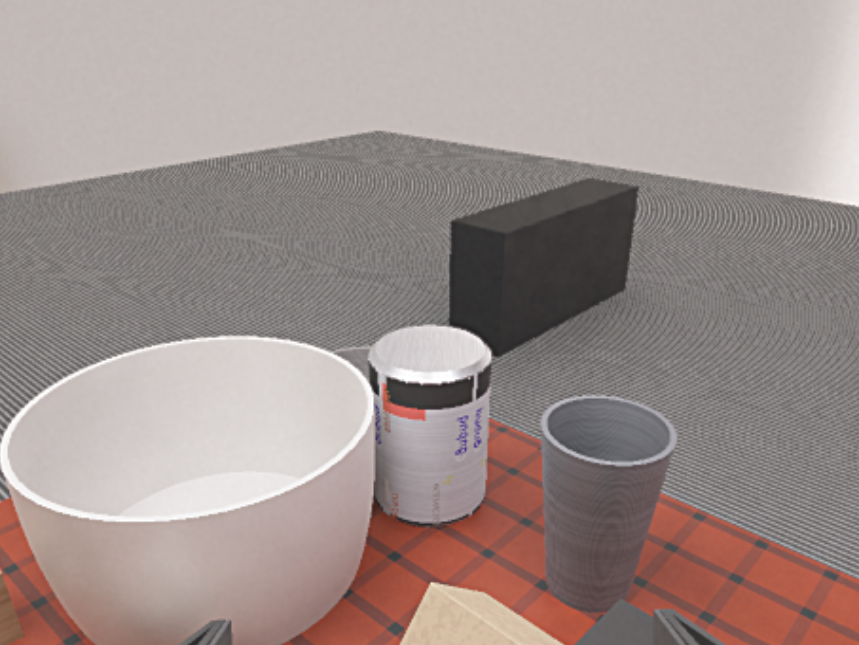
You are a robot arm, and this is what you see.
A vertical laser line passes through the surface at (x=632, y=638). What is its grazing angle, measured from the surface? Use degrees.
90°

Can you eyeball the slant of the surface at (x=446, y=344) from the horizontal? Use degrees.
0°

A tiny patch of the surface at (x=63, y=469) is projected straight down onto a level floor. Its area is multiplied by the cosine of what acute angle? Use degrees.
85°

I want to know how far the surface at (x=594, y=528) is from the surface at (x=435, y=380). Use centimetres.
11.6 centimetres

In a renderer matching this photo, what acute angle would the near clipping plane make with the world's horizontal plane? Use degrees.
67°

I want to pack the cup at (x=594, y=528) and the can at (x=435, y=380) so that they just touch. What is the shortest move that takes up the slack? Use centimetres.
5.0 centimetres

